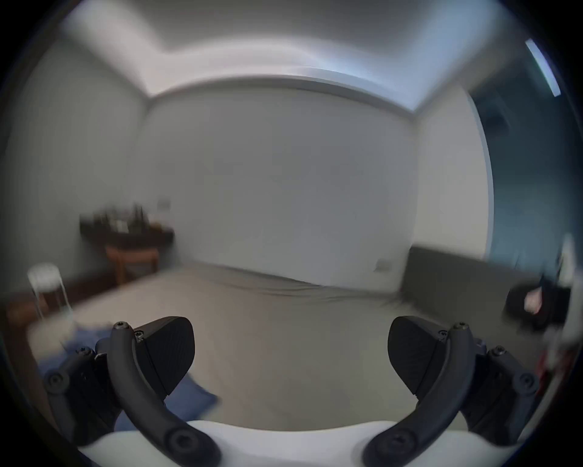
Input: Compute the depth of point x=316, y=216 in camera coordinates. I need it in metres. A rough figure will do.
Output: 1.44
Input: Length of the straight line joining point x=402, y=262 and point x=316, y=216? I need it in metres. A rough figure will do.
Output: 1.02
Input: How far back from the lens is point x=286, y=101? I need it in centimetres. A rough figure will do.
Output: 135
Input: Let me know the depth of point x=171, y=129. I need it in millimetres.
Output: 1294
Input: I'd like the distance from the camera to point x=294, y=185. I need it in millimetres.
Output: 1416
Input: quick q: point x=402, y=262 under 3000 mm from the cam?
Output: yes
